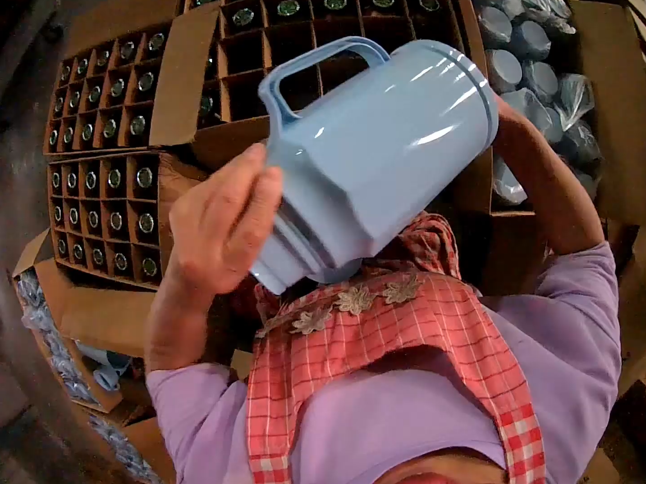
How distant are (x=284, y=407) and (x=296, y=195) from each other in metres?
0.169

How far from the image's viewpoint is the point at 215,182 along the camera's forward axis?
0.164m

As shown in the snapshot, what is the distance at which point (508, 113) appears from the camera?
0.212m

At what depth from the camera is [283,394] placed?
21.2cm

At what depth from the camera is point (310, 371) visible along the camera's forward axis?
0.708ft

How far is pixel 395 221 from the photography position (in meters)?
0.194

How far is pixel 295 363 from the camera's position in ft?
0.739

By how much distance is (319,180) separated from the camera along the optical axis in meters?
0.168

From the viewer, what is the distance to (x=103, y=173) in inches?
23.05

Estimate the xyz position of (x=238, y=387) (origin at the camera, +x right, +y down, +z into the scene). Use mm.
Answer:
(-82, 144, 241)

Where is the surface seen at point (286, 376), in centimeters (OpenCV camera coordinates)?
(-3.2, 12.0, 22.8)

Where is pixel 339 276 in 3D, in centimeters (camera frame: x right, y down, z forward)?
(2.2, 4.6, 36.9)

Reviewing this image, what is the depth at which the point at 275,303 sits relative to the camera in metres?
0.430

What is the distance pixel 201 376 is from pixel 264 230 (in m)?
0.199

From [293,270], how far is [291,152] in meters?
0.082
